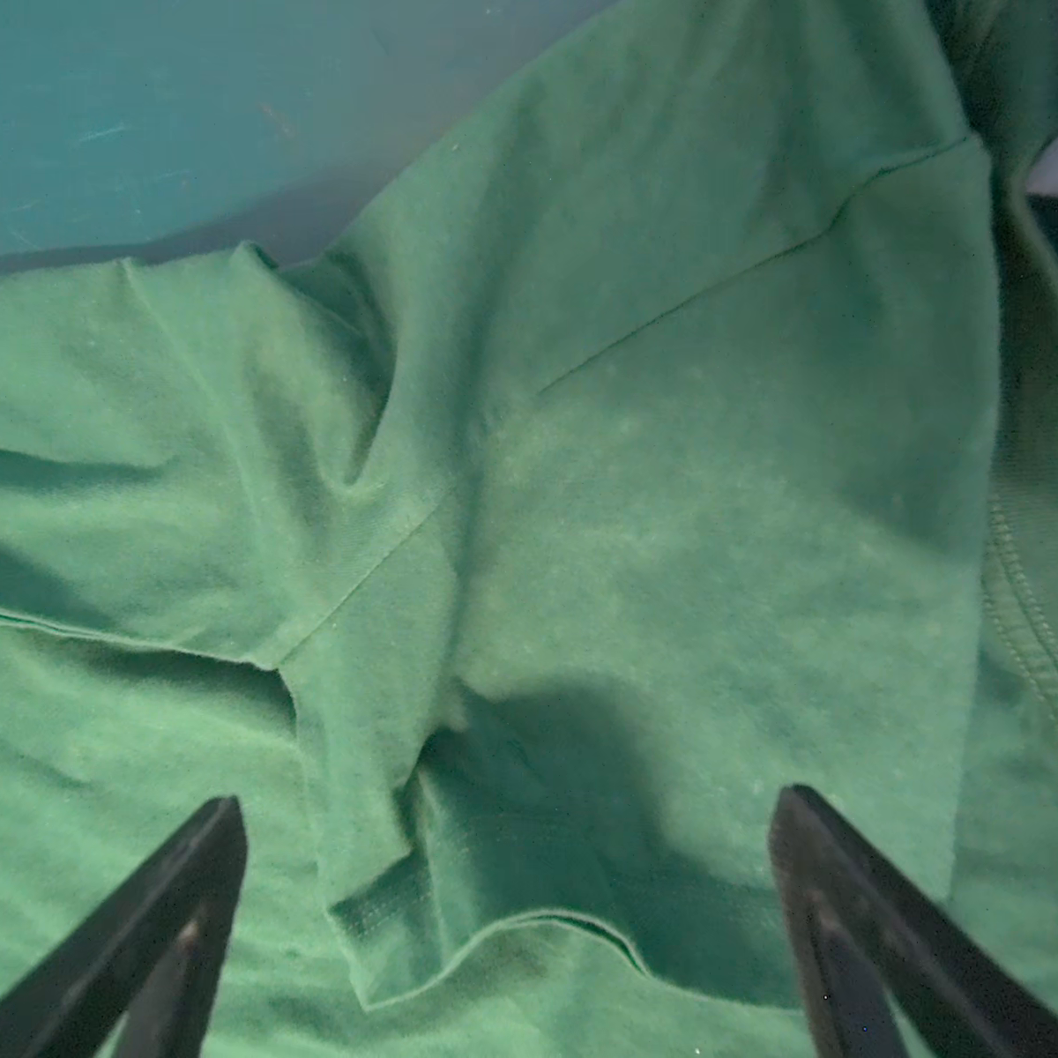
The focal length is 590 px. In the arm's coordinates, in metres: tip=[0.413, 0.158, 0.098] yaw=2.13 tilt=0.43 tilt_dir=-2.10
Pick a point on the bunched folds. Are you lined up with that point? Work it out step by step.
Bunched folds: at (462, 548)
Going straight down, the gripper lands at: (535, 657)
Offset right in the picture ≈ -0.020 m
Offset up in the picture ≈ 0.030 m
Picture right, in the arm's axes = (cos(yaw), sin(yaw)) = (cos(2.13), sin(2.13)) = (-0.531, 0.848)
Picture up, in the arm's axes = (-sin(yaw), cos(yaw)) = (-0.848, -0.531)
Move = offset right × picture right + offset up × picture up = -0.020 × (-0.531, 0.848) + 0.030 × (-0.848, -0.531) = (-0.015, -0.033) m
New position = tip + move = (0.413, 0.158) + (-0.015, -0.033) = (0.398, 0.125) m
Length of the move = √((-0.015)² + (-0.033)²) = 0.036 m
Lined up (within 0.02 m)? 0.036 ≥ 0.02, so no
